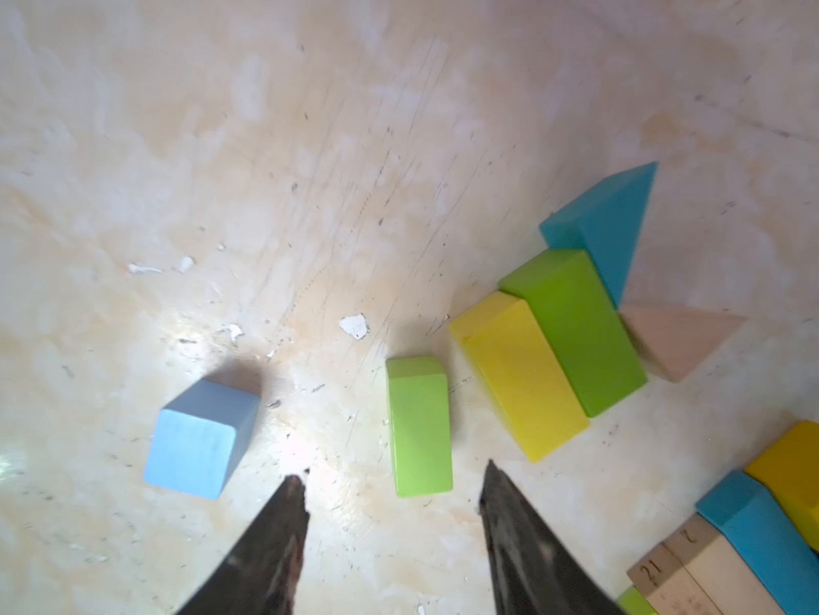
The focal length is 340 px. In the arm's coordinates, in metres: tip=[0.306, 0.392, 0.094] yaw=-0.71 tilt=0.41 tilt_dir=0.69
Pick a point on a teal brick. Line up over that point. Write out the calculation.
Teal brick: at (764, 542)
Going straight down, the gripper lands at: (387, 417)
Gap right in the picture ≈ 0.193 m
Gap up in the picture ≈ -0.069 m
Picture right, in the arm's axes = (cos(yaw), sin(yaw)) = (cos(-0.71), sin(-0.71)) = (0.758, -0.652)
Picture up, in the arm's axes = (-sin(yaw), cos(yaw)) = (0.652, 0.758)
Move = gap right × picture right + gap up × picture up = 0.193 × (0.758, -0.652) + (-0.069) × (0.652, 0.758) = (0.101, -0.178) m
New position = tip + move = (0.306, 0.392) + (0.101, -0.178) = (0.407, 0.214) m
Length of the move = √(0.101² + (-0.178)²) = 0.205 m
Lined up before moving (within 0.02 m)? 0.205 ≥ 0.02, so no
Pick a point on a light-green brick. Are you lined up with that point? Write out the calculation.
Light-green brick: at (418, 425)
Going straight down, the gripper lands at: (387, 417)
Gap right in the picture ≈ 0.013 m
Gap up in the picture ≈ -0.003 m
Picture right, in the arm's axes = (cos(yaw), sin(yaw)) = (cos(-0.71), sin(-0.71)) = (0.758, -0.652)
Picture up, in the arm's axes = (-sin(yaw), cos(yaw)) = (0.652, 0.758)
Move = gap right × picture right + gap up × picture up = 0.013 × (0.758, -0.652) + (-0.003) × (0.652, 0.758) = (0.008, -0.011) m
New position = tip + move = (0.306, 0.392) + (0.008, -0.011) = (0.314, 0.381) m
Length of the move = √(0.008² + (-0.011)²) = 0.014 m
Lined up (within 0.02 m)? 0.014 < 0.02, so yes
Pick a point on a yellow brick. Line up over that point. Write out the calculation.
Yellow brick: at (516, 371)
Going straight down, the gripper lands at: (387, 417)
Gap right in the picture ≈ 0.053 m
Gap up in the picture ≈ 0.019 m
Picture right, in the arm's axes = (cos(yaw), sin(yaw)) = (cos(-0.71), sin(-0.71)) = (0.758, -0.652)
Picture up, in the arm's axes = (-sin(yaw), cos(yaw)) = (0.652, 0.758)
Move = gap right × picture right + gap up × picture up = 0.053 × (0.758, -0.652) + 0.019 × (0.652, 0.758) = (0.053, -0.020) m
New position = tip + move = (0.306, 0.392) + (0.053, -0.020) = (0.359, 0.372) m
Length of the move = √(0.053² + (-0.020)²) = 0.057 m
Lined up before moving (within 0.02 m)? 0.057 ≥ 0.02, so no
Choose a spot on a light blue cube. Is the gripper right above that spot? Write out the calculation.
Light blue cube: at (201, 436)
Going straight down, the gripper lands at: (387, 417)
Gap right in the picture ≈ -0.073 m
Gap up in the picture ≈ -0.003 m
Picture right, in the arm's axes = (cos(yaw), sin(yaw)) = (cos(-0.71), sin(-0.71)) = (0.758, -0.652)
Picture up, in the arm's axes = (-sin(yaw), cos(yaw)) = (0.652, 0.758)
Move = gap right × picture right + gap up × picture up = -0.073 × (0.758, -0.652) + (-0.003) × (0.652, 0.758) = (-0.057, 0.045) m
New position = tip + move = (0.306, 0.392) + (-0.057, 0.045) = (0.249, 0.437) m
Length of the move = √((-0.057)² + 0.045²) = 0.073 m
Lined up (within 0.02 m)? 0.073 ≥ 0.02, so no
